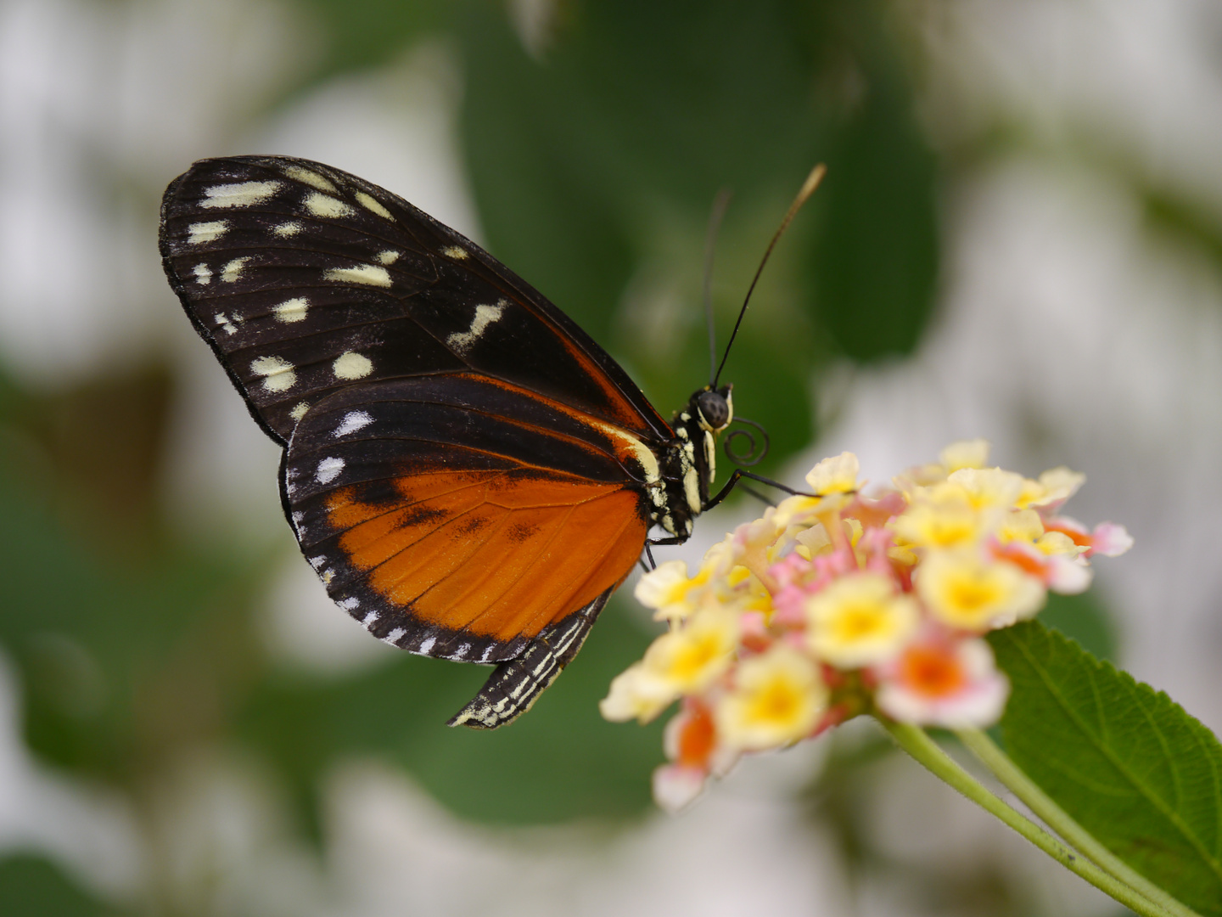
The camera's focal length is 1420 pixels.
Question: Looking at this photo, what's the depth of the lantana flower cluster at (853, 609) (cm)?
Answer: 9.0 cm.

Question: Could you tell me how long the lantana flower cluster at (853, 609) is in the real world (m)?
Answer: 0.036 m.

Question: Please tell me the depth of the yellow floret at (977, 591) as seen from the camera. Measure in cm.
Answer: 9.0 cm.

